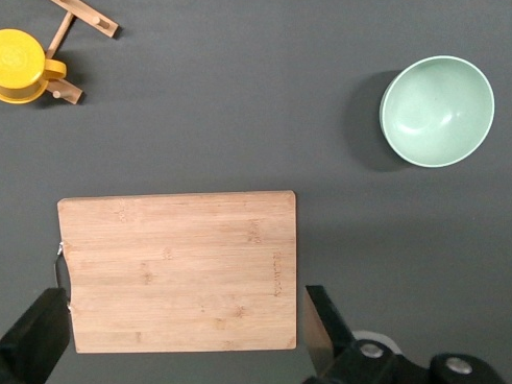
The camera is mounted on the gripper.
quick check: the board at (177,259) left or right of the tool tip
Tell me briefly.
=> Pretty sure it's left.
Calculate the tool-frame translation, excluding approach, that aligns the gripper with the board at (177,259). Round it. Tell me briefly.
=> It's 4 centimetres to the left and 11 centimetres down.
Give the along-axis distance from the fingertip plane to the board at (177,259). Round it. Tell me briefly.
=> Around 40 centimetres to go.
